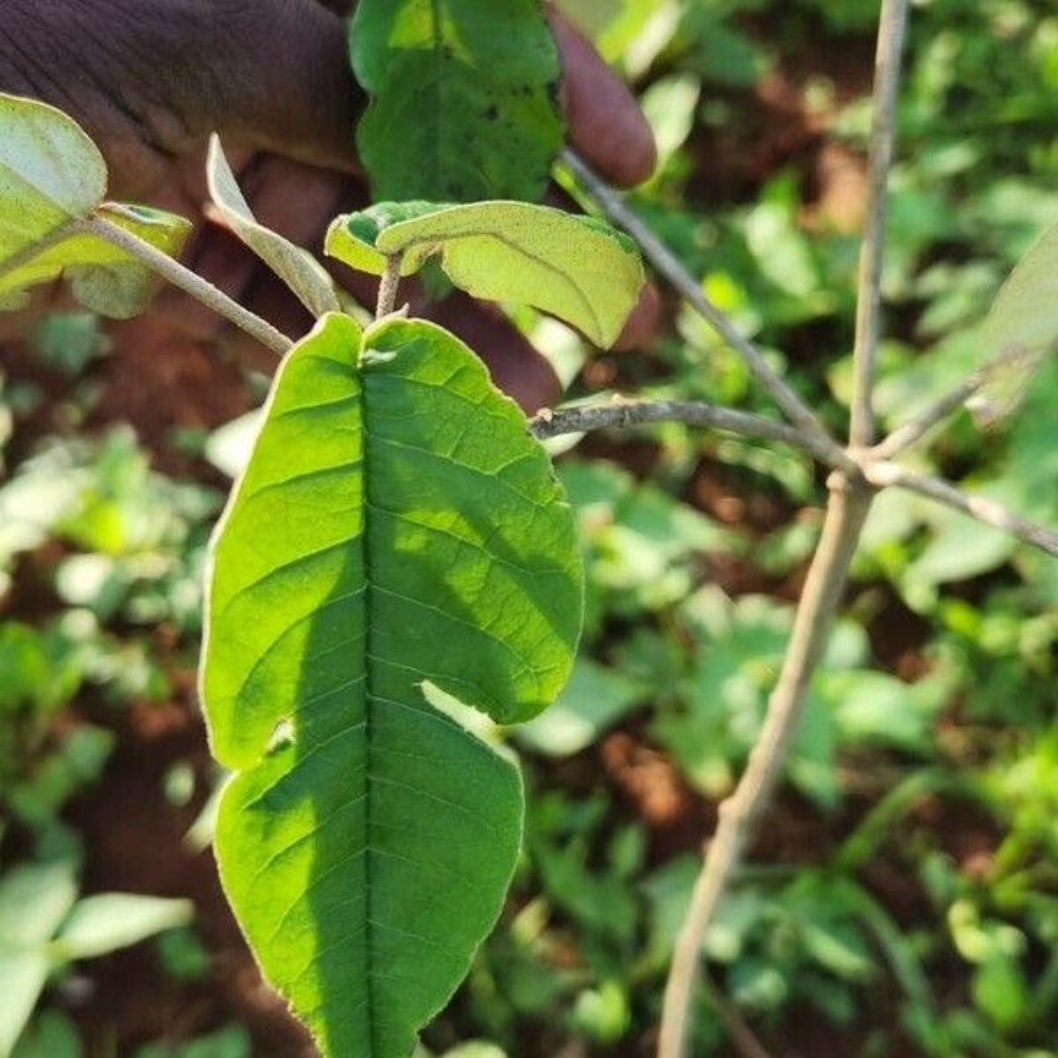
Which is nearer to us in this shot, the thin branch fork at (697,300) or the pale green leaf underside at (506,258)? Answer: pale green leaf underside
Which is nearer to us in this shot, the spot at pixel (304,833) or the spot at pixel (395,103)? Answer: spot at pixel (304,833)
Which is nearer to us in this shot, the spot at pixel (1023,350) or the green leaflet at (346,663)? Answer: green leaflet at (346,663)
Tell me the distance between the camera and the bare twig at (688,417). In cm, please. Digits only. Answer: 29.0
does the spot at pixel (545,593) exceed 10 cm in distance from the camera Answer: yes
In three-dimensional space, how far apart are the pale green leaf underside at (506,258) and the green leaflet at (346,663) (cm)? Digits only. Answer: 6.0
